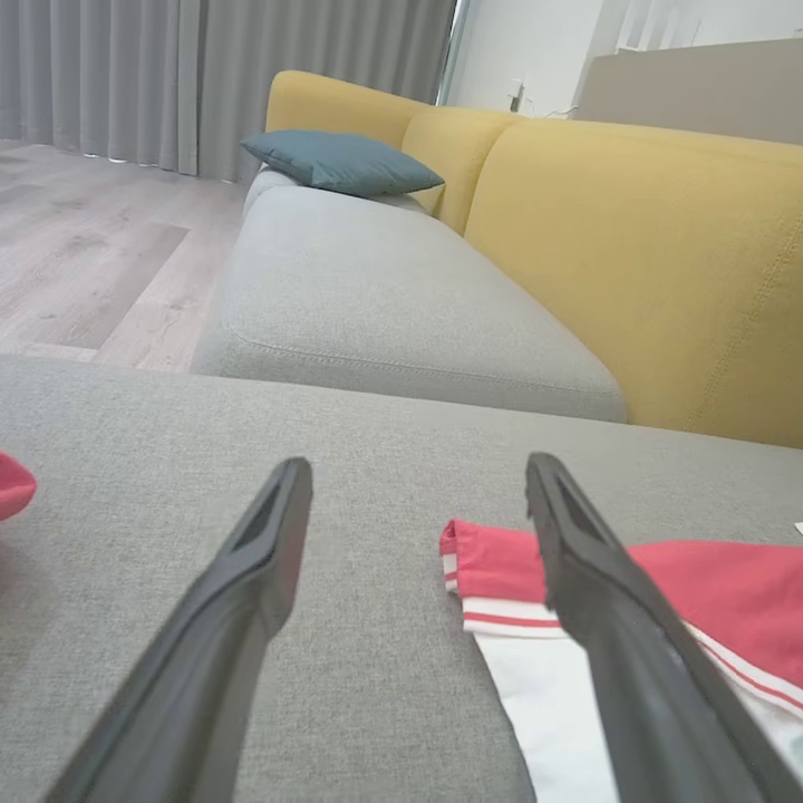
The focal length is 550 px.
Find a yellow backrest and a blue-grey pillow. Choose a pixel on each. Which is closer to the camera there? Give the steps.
Yellow backrest: at (734, 260), depth: about 65.0 cm
Blue-grey pillow: at (342, 163), depth: about 156.1 cm
Compare the depths: 65.0 < 156.1
Answer: yellow backrest
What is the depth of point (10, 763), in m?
0.168
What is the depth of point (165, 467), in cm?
30.4
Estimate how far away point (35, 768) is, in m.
0.168
